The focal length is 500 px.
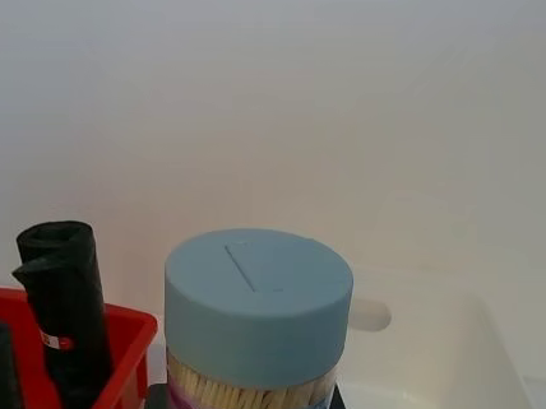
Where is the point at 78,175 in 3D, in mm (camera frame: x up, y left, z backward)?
(28, 183, -462)

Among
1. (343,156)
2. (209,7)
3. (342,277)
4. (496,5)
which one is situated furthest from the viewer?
(343,156)

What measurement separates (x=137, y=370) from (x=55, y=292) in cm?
11.4

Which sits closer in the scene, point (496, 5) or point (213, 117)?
point (496, 5)

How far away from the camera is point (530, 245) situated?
0.42 metres

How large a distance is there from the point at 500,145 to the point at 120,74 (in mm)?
305

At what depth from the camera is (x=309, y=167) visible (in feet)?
1.39

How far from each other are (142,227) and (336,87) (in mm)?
219

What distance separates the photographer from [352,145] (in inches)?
16.21

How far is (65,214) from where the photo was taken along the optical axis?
0.48 meters

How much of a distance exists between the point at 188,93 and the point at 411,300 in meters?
0.24

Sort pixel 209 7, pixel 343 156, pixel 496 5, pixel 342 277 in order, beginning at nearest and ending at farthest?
1. pixel 342 277
2. pixel 496 5
3. pixel 209 7
4. pixel 343 156

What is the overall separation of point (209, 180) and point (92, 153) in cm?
11.2

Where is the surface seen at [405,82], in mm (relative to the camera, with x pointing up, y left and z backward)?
(90, -97, -387)

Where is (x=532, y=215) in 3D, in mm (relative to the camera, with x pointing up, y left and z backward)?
(-10, -202, -410)

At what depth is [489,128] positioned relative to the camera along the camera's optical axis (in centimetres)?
39.0

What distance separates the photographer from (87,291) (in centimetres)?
31.5

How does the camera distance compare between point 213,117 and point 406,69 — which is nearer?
point 406,69

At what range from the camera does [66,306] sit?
0.31 meters

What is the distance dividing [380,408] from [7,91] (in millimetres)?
425

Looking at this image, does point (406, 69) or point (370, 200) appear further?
point (370, 200)

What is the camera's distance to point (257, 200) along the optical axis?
443 mm

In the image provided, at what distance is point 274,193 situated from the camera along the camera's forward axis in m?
0.44
